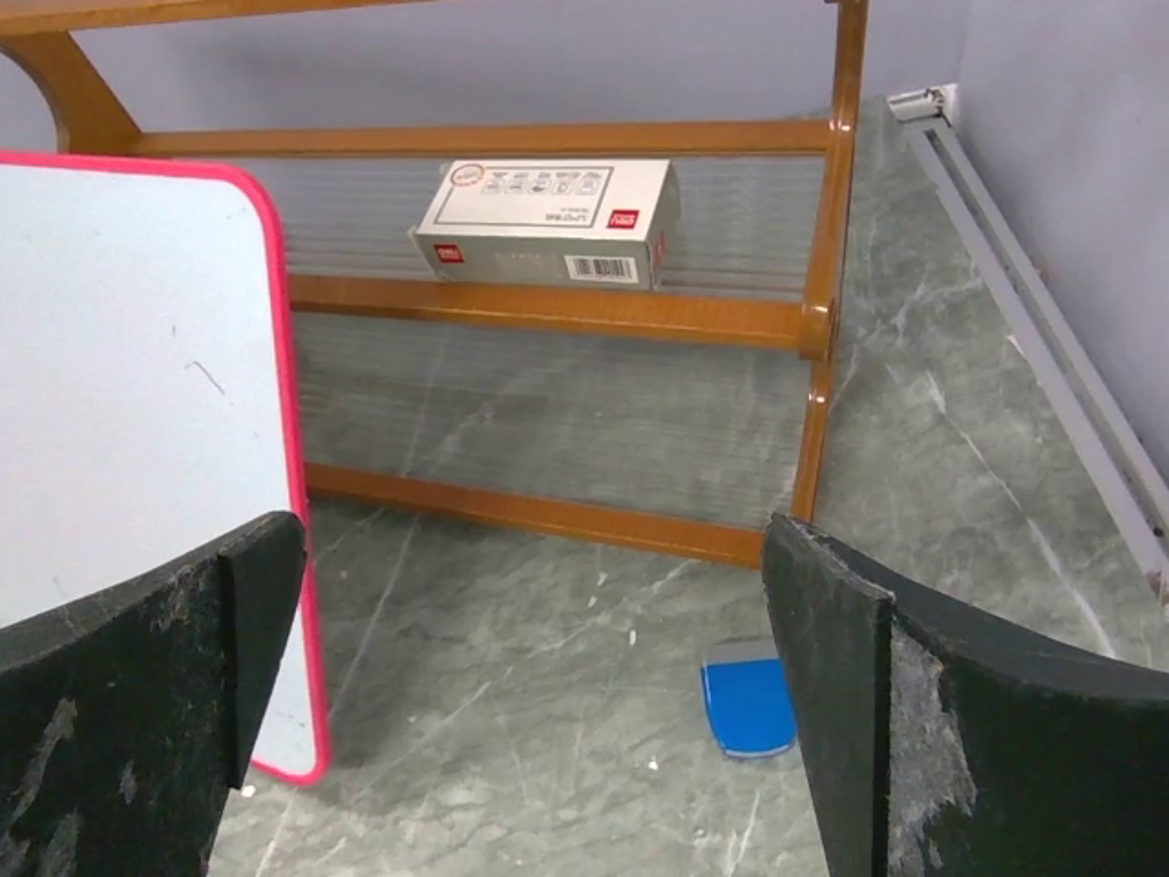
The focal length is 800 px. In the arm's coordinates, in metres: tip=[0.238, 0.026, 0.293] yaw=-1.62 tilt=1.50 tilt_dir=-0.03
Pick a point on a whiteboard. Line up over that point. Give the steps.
Whiteboard: at (33, 306)
Spot straight below the gripper: (677, 819)
Error right in the picture ≈ -0.262 m
Error up in the picture ≈ 0.188 m
Picture right, in the arm's axes = (cos(yaw), sin(yaw)) = (cos(-1.62), sin(-1.62)) = (-0.049, -0.999)
Picture up, in the arm's axes = (-sin(yaw), cos(yaw)) = (0.999, -0.049)
Move = error right × picture right + error up × picture up = -0.262 × (-0.049, -0.999) + 0.188 × (0.999, -0.049) = (0.201, 0.253) m
Target = tip + move = (0.238, 0.026) + (0.201, 0.253) = (0.439, 0.279) m
Distance to move = √(0.201² + 0.253²) = 0.323 m
Lined up before moving (within 0.02 m)? 0.323 ≥ 0.02, so no
